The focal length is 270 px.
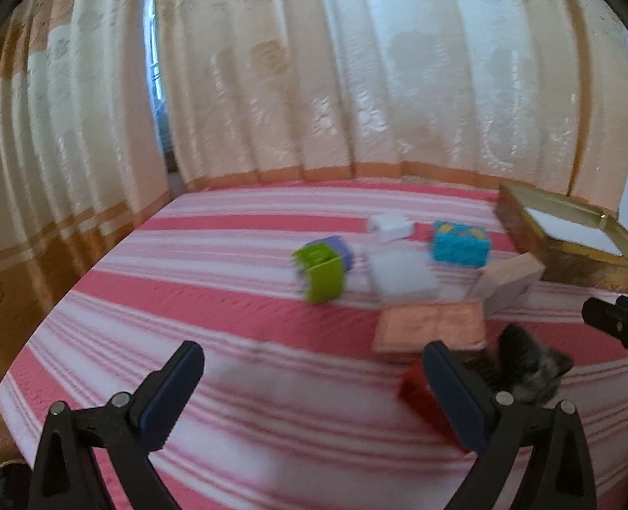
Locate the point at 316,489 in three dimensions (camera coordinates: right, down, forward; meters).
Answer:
(0.002, 0.127, 0.101)

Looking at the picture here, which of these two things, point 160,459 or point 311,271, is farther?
point 311,271

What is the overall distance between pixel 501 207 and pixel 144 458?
45.6cm

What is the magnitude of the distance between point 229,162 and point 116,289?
346 mm

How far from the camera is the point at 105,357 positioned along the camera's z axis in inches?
7.09

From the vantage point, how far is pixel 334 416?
0.457 ft

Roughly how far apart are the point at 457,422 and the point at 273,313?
0.18 metres

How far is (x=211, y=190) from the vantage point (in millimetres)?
538

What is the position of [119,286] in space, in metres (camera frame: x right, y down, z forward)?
(-0.252, 0.038, 0.273)

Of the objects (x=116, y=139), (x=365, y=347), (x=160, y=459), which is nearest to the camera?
(x=160, y=459)

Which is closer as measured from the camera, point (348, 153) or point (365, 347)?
point (365, 347)

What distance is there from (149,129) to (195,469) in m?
0.58

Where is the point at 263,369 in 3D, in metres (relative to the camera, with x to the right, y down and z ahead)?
(-0.036, 0.082, 0.173)

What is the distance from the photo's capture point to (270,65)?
38.5 centimetres

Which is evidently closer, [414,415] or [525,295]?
[414,415]

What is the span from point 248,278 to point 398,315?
0.15 metres

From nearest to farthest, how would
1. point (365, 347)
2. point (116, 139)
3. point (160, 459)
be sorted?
point (160, 459) → point (365, 347) → point (116, 139)

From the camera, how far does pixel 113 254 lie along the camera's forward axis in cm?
35.1

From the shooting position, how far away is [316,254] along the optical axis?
0.22 metres

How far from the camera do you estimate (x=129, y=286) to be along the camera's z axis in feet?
0.89

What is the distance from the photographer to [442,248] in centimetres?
25.1

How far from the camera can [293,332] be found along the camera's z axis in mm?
201

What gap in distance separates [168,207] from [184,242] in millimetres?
205
